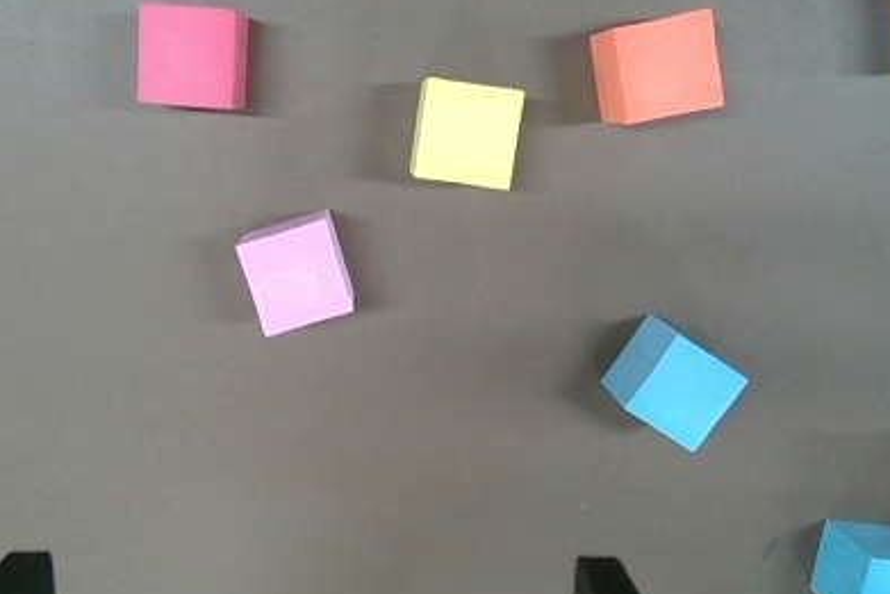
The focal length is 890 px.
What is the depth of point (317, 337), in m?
0.63
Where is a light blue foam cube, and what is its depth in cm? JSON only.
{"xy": [886, 583], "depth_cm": 61.5}
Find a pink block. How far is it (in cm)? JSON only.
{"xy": [192, 46], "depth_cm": 53.6}
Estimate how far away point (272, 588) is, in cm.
67.1
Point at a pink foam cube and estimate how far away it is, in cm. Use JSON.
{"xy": [294, 265], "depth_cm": 56.3}
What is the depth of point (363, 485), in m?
0.66
